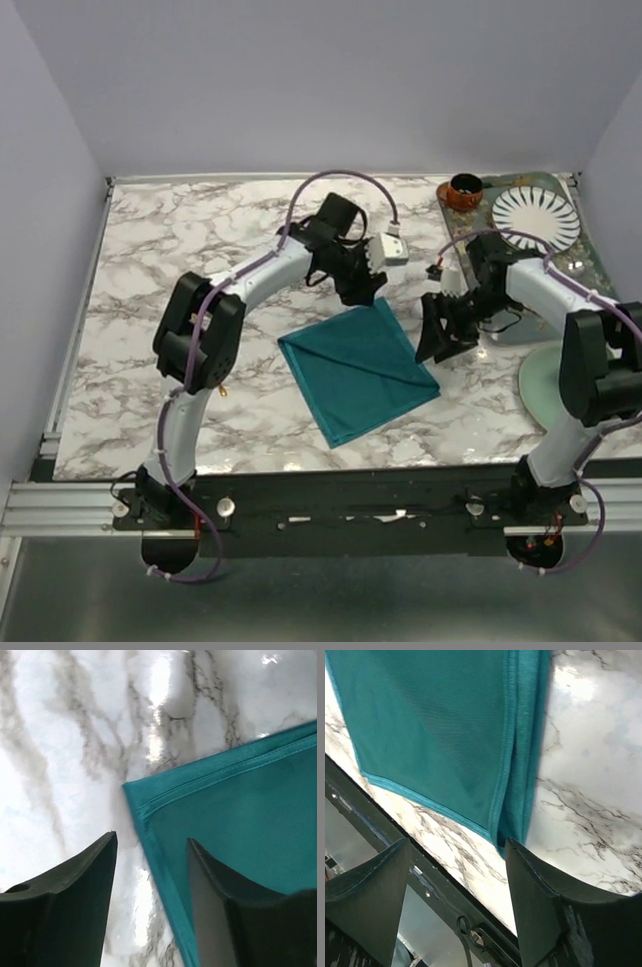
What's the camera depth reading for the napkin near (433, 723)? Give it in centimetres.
19.7
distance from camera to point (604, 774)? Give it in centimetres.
14.3
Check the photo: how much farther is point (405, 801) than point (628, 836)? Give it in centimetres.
14.7
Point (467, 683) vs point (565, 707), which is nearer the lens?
point (565, 707)
